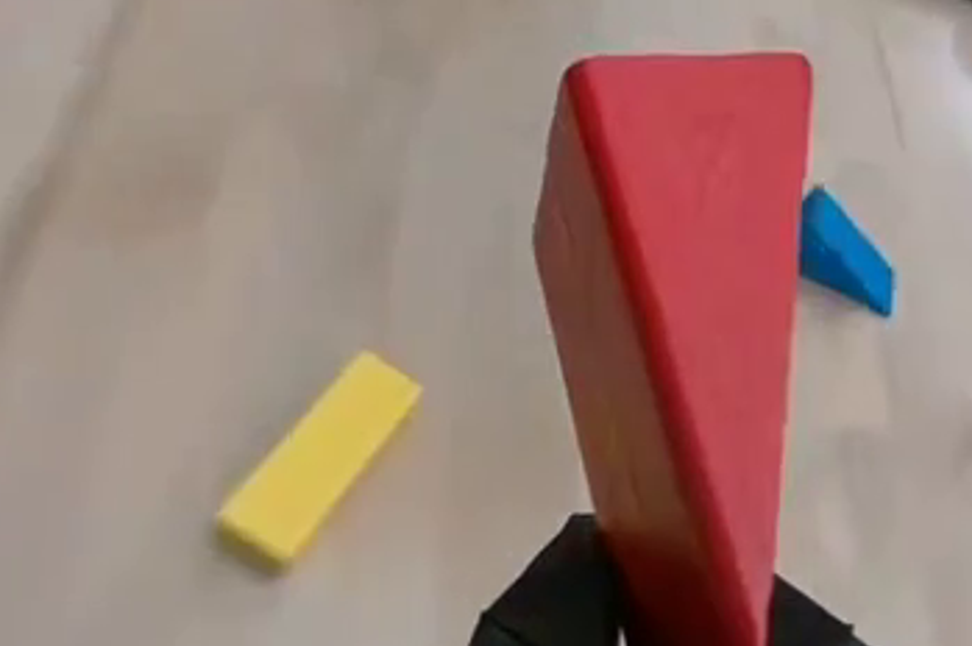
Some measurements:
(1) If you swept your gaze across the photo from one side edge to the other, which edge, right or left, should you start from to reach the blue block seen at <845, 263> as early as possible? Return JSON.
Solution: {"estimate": "right"}
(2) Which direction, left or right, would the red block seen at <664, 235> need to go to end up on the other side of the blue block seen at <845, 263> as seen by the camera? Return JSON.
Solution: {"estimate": "right"}
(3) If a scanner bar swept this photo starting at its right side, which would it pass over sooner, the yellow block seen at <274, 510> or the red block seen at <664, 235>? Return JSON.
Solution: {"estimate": "the red block"}
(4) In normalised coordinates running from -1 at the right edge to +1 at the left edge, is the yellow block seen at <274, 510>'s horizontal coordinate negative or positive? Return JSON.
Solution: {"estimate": "positive"}
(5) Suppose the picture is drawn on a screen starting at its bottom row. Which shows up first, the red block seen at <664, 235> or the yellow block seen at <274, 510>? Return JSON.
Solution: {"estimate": "the yellow block"}
